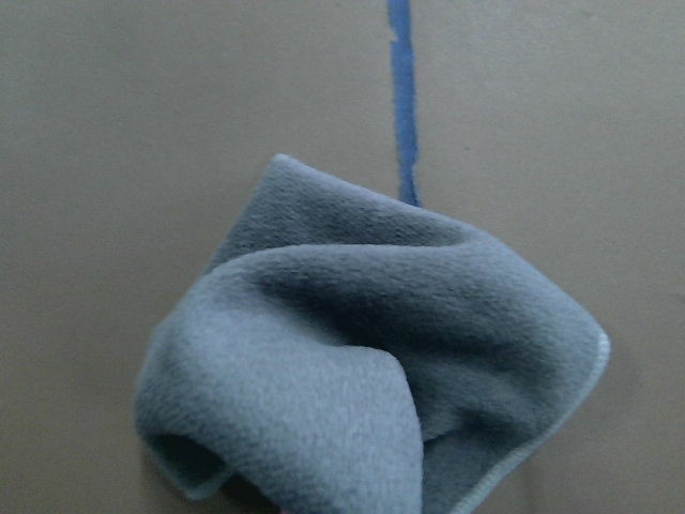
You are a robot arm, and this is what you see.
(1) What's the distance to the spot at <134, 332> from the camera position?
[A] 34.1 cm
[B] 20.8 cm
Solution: [B] 20.8 cm
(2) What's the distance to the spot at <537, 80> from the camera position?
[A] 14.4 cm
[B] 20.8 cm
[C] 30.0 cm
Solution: [B] 20.8 cm
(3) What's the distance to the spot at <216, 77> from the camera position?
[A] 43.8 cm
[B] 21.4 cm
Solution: [B] 21.4 cm
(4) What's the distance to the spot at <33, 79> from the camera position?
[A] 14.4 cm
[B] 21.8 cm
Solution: [B] 21.8 cm
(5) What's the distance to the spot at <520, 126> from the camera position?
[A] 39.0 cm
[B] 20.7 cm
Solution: [B] 20.7 cm
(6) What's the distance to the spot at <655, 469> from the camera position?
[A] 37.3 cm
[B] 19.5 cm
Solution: [B] 19.5 cm
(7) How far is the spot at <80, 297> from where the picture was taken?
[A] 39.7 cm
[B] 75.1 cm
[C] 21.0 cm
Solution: [C] 21.0 cm
